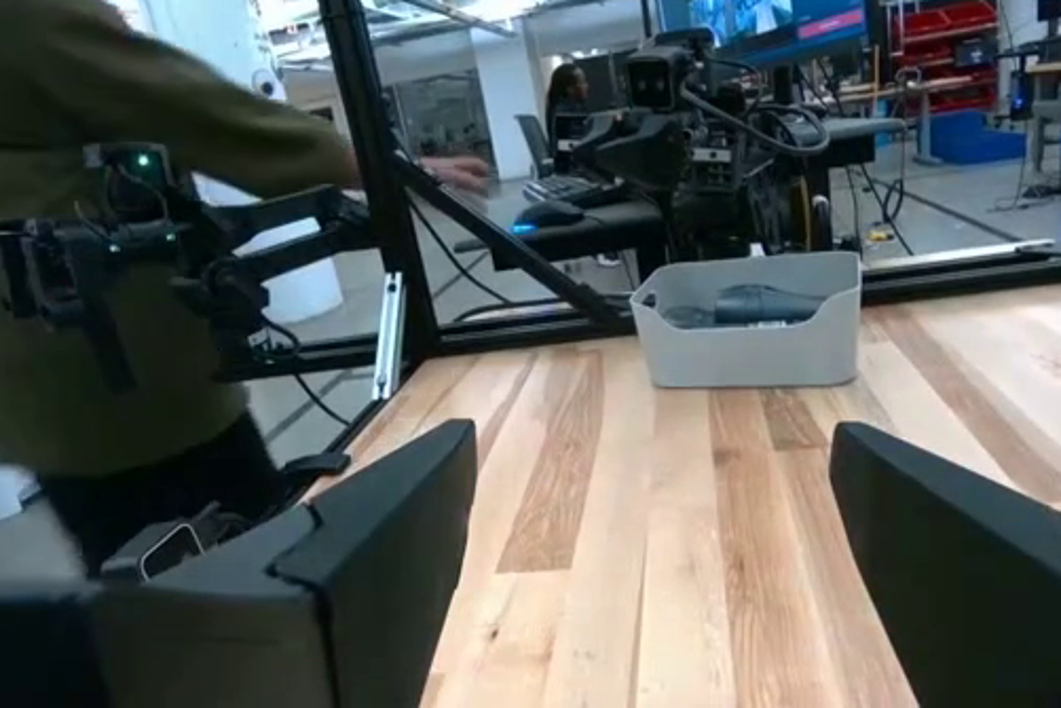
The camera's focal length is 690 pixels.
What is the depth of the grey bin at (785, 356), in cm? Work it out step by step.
Real size ≈ 18.6 cm
Edge pixels: (635, 319), (859, 319)
Size in pixels = 859 - 635 = 224 px
Depth = focal length × real size / size in pixels = 690 × 18.6 / 224 = 57.3 cm
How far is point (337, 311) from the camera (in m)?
4.66
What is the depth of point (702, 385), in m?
0.60
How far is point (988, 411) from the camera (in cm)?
48.8
